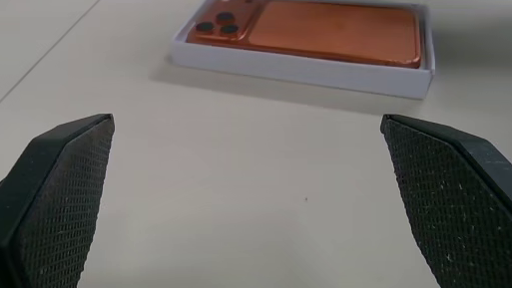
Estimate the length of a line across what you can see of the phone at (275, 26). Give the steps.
Physical size ≈ 16.0 cm
Edges: (196, 20), (420, 38)
Size in pixels = √((420 - 196)² + (38 - 20)²) = 225 px
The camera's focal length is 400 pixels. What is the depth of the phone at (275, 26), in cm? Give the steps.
Distance from the camera = focal length · physical size / size in pixels = 400 · 16.0 / 225 = 28.4 cm
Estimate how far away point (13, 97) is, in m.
0.29
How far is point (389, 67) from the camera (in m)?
0.24
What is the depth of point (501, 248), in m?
0.06
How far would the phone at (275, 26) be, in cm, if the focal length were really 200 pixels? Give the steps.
Distance from the camera = focal length · physical size / size in pixels = 200 · 16.0 / 225 = 14.2 cm
